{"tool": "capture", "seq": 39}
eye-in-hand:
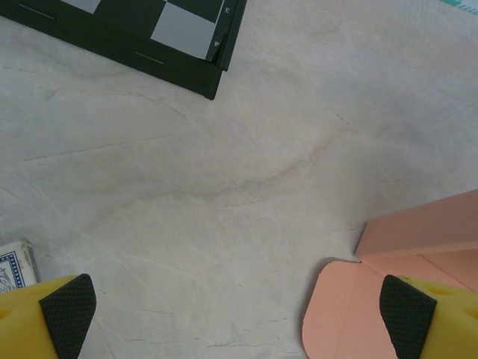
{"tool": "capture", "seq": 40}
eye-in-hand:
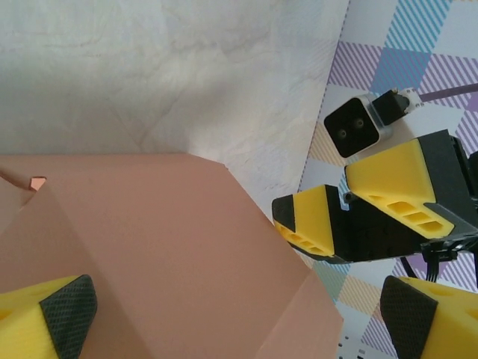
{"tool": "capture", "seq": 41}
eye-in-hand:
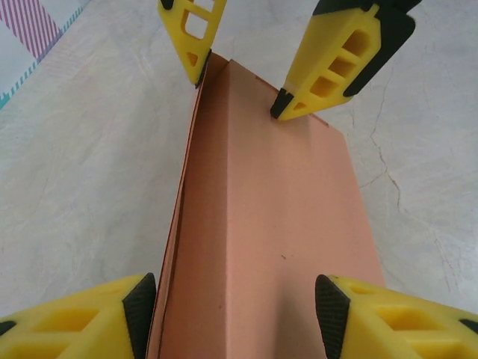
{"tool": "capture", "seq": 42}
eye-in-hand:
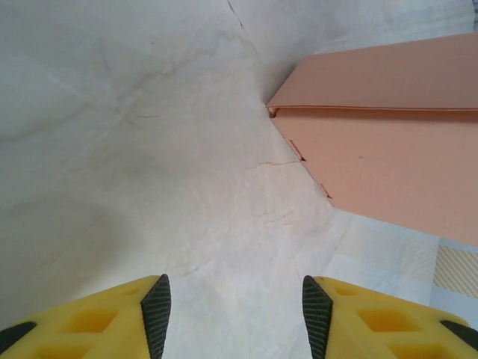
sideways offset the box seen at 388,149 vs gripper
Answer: From here, 62 millimeters to the right.
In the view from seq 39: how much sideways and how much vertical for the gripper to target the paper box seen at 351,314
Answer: Correction is 95 millimeters to the right and 130 millimeters down.
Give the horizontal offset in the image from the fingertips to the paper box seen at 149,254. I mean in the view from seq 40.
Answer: Approximately 35 millimeters to the left.
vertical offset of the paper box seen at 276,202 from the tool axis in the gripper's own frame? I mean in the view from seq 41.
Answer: Jog 10 millimeters up.
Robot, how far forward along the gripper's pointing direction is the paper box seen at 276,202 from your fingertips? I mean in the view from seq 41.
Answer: 39 millimeters more.
